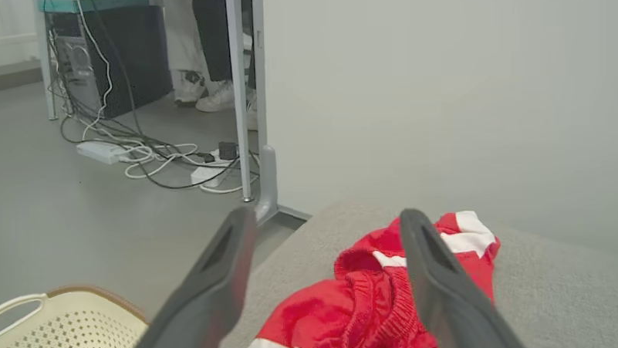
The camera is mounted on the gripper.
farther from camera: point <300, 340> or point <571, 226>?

Point <571, 226>.

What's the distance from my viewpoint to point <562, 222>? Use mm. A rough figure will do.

652 mm.

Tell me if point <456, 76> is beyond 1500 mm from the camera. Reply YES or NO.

NO.

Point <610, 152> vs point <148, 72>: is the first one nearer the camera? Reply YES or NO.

YES.

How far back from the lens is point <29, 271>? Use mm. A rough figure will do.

974 mm.

